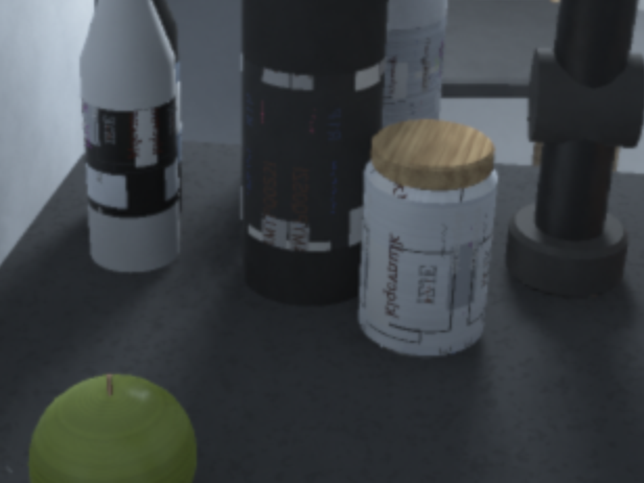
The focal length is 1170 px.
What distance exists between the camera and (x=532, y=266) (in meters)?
0.76

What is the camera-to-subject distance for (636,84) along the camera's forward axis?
703 mm

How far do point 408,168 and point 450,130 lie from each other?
0.181ft

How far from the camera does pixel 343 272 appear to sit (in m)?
0.74

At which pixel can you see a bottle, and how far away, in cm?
(310, 57), 66.5 cm

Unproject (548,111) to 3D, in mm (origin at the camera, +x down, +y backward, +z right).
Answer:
(-79, -708, 138)

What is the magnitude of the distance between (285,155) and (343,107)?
1.82 inches

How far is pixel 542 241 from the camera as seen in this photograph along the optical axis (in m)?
0.76

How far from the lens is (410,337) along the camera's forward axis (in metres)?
0.69

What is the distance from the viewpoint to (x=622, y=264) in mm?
764

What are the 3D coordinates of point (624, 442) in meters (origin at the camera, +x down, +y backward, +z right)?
(0.106, -0.634, 0.161)

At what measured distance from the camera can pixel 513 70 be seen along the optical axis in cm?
173.3

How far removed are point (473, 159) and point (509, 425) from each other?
145 millimetres

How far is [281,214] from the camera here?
2.354 ft
